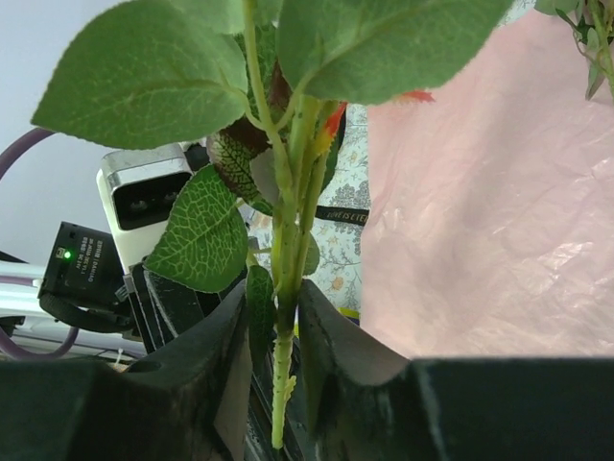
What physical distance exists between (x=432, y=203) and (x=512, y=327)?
0.539 ft

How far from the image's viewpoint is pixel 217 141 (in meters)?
0.110

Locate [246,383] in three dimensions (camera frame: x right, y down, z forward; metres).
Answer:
(-0.018, 0.044, 0.117)

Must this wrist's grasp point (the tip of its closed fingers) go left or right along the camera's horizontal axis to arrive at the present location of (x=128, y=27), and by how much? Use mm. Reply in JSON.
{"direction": "left", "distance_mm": 23}

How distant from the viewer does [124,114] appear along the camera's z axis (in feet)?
0.270

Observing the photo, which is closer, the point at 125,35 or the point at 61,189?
the point at 125,35

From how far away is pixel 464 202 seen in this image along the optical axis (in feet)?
1.470

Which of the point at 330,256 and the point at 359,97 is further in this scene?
the point at 330,256

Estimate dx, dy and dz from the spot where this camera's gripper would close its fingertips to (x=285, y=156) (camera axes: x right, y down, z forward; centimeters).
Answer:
(0.6, -3.9, -4.4)

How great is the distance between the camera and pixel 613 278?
32.5 centimetres

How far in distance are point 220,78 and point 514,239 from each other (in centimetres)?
37.1

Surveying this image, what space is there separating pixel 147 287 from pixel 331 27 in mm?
177

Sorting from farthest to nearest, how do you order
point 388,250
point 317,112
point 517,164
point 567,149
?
point 388,250 → point 517,164 → point 567,149 → point 317,112

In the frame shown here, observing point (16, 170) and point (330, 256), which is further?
point (16, 170)

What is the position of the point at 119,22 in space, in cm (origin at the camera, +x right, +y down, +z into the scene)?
(-3.6, -4.0, 7.7)

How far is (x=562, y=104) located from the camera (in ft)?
1.310

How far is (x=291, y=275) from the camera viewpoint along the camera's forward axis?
4.95 inches

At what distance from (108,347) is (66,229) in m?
0.560

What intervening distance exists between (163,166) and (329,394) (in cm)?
17.1

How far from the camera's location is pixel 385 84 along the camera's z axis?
86 millimetres

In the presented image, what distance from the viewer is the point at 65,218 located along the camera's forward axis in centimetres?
73.1

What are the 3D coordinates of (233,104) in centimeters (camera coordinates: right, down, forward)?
(-1.7, -2.9, 9.4)

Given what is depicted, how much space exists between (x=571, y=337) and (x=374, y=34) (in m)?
0.339

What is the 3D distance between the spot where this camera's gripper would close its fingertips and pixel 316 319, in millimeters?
47

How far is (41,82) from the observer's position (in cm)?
64.0

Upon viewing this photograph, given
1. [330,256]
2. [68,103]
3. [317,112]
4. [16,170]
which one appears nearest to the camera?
[68,103]

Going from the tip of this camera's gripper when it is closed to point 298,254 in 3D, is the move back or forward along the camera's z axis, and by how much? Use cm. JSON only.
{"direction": "back", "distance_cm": 2.6}
